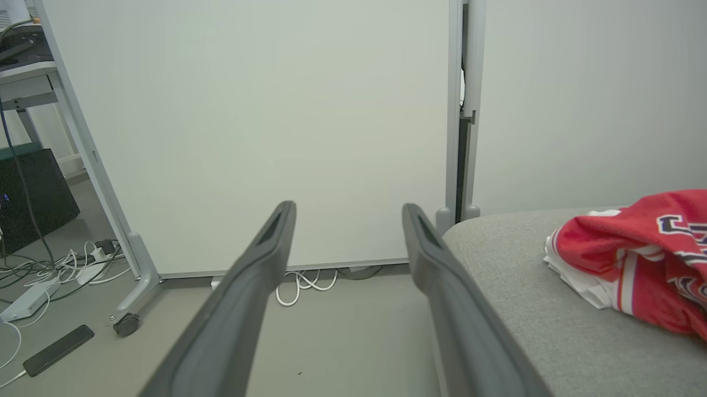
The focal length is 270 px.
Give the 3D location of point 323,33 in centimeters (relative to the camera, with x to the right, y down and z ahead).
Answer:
(-6.1, -37.3, 60.8)

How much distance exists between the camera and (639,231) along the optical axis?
21.6cm

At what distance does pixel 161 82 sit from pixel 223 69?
0.170m

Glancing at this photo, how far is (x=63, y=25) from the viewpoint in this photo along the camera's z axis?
615 mm

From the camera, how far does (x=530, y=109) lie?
25.50 inches

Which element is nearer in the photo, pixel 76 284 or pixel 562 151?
pixel 562 151

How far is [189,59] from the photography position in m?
0.639

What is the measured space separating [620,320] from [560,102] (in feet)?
1.907

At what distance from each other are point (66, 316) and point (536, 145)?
1.548m

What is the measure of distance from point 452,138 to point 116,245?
1506 millimetres

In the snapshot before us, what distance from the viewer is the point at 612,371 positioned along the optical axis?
0.207 m

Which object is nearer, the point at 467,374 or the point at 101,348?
the point at 467,374

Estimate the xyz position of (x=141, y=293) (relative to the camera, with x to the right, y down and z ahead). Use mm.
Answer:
(-655, 300, 832)

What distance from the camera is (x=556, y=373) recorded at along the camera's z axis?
0.734 feet

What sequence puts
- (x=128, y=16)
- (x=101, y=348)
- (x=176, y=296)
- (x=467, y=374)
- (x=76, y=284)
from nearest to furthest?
1. (x=467, y=374)
2. (x=128, y=16)
3. (x=101, y=348)
4. (x=176, y=296)
5. (x=76, y=284)

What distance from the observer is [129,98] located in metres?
0.680

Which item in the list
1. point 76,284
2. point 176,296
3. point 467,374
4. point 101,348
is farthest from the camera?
point 76,284

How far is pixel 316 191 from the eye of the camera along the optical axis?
0.762 meters

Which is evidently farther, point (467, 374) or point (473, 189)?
point (473, 189)

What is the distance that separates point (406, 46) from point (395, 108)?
0.139 meters

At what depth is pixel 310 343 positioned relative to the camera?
0.689 m

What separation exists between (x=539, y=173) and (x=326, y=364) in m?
0.731

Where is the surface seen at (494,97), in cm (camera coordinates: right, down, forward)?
(34.6, -24.1, 64.3)
